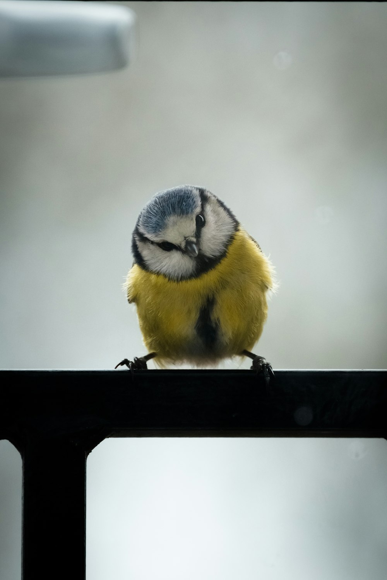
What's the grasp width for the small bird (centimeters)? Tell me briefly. Edge to edge, the small bird spans 5.3 centimeters.
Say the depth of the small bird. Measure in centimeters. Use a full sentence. The picture puts the small bird at a depth of 30.9 centimeters.
